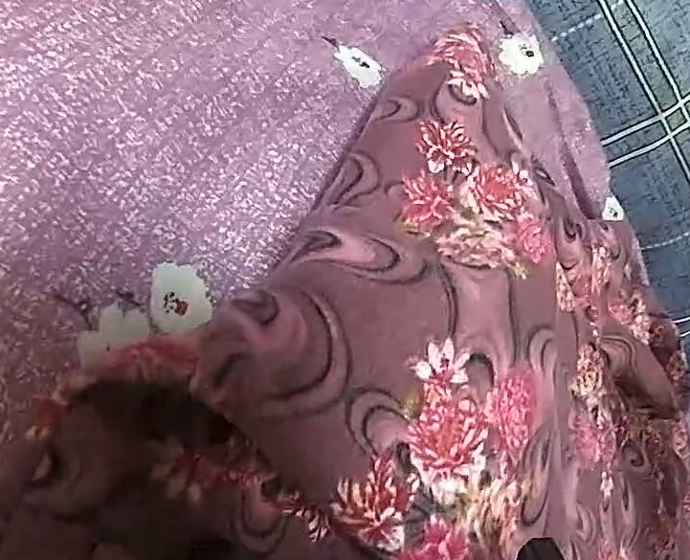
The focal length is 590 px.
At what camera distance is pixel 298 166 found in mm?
181

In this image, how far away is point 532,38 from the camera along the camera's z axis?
30.7 cm

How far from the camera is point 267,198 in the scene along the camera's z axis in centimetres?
16.8

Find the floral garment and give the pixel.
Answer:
[456,442]

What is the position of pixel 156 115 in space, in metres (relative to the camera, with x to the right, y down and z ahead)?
(-0.051, -0.046, 0.150)

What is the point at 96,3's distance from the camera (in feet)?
0.47

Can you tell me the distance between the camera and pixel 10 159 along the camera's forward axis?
0.12 metres

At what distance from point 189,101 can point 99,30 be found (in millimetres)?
35

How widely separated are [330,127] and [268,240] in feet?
0.18

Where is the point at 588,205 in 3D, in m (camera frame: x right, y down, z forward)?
(0.153, -0.053, 0.354)

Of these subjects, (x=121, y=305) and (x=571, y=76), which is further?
(x=571, y=76)

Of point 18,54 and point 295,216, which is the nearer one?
point 18,54

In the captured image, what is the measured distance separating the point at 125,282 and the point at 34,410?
0.04 meters

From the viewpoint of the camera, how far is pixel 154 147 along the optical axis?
14.7 centimetres

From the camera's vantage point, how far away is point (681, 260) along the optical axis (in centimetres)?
38.9

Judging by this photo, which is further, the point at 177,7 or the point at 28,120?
the point at 177,7

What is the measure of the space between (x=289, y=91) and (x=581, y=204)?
23.6 centimetres

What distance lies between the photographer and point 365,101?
0.21m
